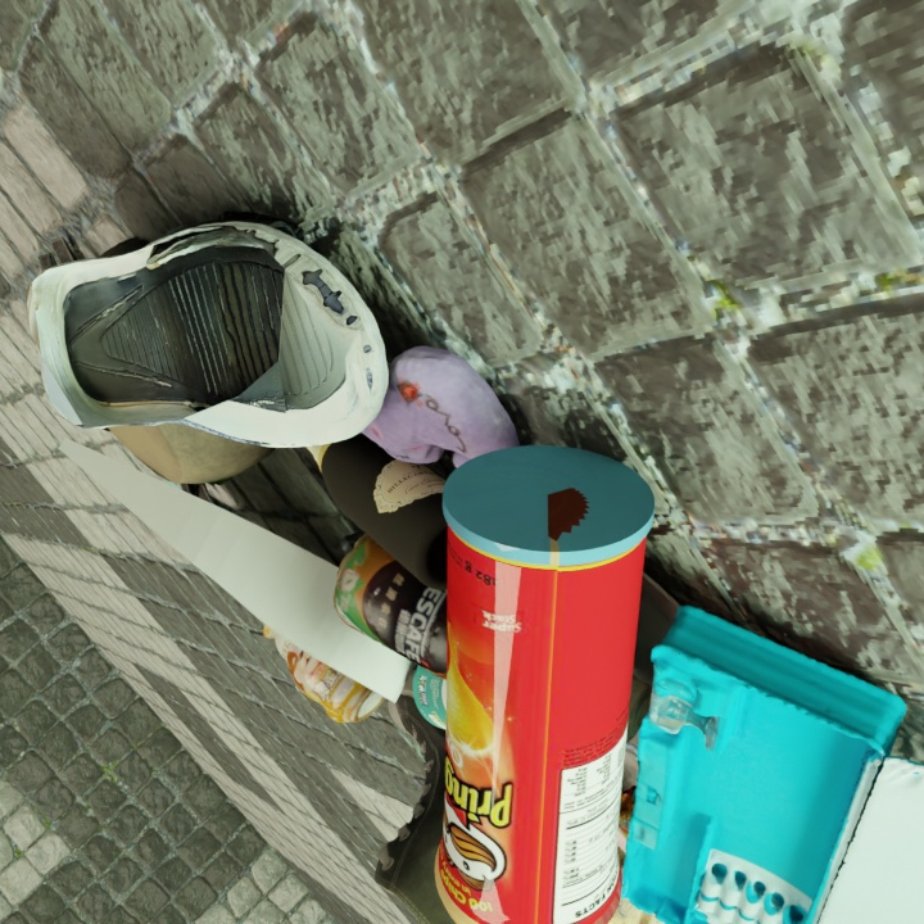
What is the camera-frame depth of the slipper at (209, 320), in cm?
59.4
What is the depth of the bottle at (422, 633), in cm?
59.4
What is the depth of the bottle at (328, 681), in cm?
94.4
